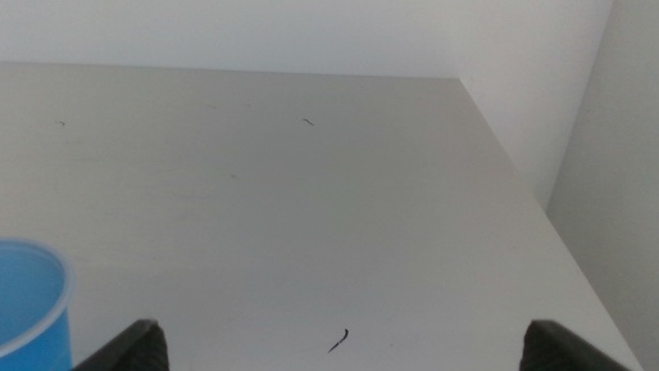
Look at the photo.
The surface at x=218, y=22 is 5.2 centimeters above the tabletop.
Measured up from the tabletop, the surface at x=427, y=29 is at 5.3 centimeters.
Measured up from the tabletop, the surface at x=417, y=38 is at 4.3 centimeters.
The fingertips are 13.4 centimeters off the tabletop.
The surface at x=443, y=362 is 0.0 centimeters above the tabletop.
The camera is 22.6 centimeters above the tabletop.
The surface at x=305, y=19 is 5.9 centimeters above the tabletop.
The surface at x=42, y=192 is 0.0 centimeters above the tabletop.
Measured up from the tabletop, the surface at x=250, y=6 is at 6.9 centimeters.
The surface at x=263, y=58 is 1.7 centimeters above the tabletop.
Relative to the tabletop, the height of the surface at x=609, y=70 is 2.9 centimeters.
